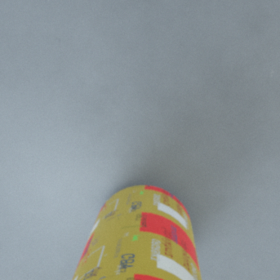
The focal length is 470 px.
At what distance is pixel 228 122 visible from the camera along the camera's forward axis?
0.251 m

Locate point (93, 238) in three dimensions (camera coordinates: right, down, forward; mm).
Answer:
(-20, 42, 201)

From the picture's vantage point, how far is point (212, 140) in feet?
0.829

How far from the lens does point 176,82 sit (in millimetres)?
248

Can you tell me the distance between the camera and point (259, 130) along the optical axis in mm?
251

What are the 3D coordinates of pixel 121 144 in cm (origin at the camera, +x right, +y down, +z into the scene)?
(-1.0, 0.2, 25.5)

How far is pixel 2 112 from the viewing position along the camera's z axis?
255 millimetres

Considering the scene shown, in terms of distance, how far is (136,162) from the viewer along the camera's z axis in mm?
256

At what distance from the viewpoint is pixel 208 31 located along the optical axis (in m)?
0.243

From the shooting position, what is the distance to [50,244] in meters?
0.266

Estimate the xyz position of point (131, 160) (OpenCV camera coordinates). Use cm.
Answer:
(-0.4, 1.1, 25.6)

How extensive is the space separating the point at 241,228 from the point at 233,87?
0.079 metres

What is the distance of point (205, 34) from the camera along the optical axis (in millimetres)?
244
